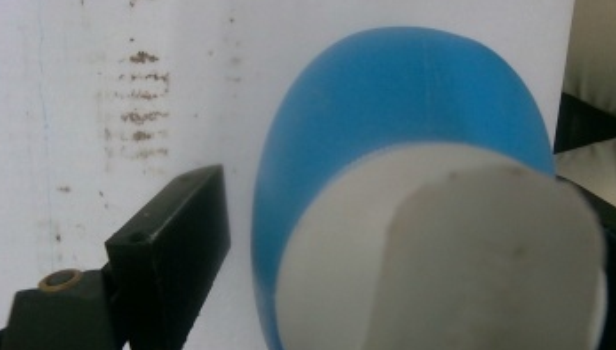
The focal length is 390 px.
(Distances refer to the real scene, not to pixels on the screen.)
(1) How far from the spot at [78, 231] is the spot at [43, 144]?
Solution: 5.7 cm.
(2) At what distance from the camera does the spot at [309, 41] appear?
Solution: 21.6 cm.
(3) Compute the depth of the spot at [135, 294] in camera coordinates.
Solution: 7.4 cm.
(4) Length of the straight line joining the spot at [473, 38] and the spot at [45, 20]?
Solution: 24.4 cm.
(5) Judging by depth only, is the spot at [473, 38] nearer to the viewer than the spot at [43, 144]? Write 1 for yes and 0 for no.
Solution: 1
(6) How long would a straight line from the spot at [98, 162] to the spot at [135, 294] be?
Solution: 19.1 cm.
